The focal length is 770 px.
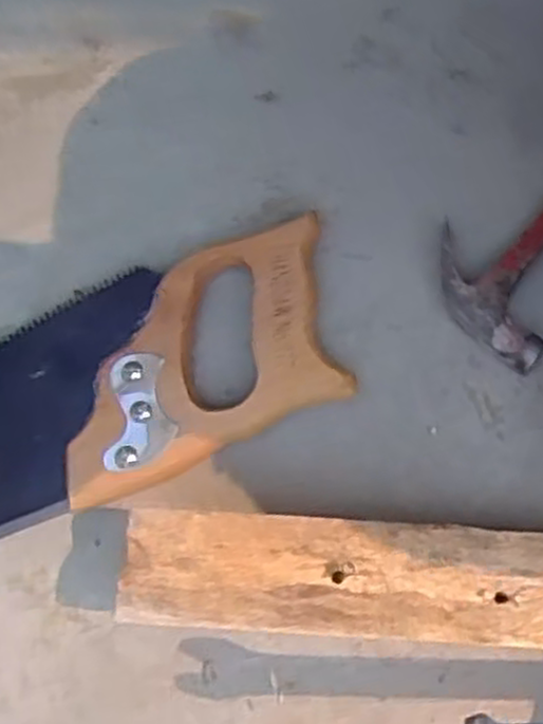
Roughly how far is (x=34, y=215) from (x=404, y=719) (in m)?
0.39

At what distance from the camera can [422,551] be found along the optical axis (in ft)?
1.32

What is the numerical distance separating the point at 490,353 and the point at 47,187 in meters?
0.32

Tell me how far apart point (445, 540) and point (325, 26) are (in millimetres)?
363

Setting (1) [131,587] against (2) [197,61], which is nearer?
(1) [131,587]

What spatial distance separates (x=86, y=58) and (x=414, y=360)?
1.066 feet

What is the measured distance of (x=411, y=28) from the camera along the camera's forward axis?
531mm

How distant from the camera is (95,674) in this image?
0.48 m

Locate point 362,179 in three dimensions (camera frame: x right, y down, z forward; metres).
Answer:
(0.063, -0.126, 0.515)

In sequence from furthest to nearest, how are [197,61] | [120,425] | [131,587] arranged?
1. [197,61]
2. [120,425]
3. [131,587]

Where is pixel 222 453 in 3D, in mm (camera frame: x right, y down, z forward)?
(-25, 51, 485)

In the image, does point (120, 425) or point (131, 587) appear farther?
point (120, 425)

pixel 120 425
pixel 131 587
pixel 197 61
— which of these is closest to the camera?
pixel 131 587

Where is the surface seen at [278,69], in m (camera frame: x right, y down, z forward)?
(0.004, -0.212, 0.536)

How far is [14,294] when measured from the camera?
1.754ft

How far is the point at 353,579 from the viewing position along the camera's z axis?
400mm

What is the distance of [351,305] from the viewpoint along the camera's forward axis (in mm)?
499

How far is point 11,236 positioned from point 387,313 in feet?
0.84

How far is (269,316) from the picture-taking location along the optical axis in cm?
47.9

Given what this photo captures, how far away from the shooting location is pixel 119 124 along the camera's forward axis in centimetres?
54.6

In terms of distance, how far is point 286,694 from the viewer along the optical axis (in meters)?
0.47

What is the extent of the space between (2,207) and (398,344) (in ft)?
0.93
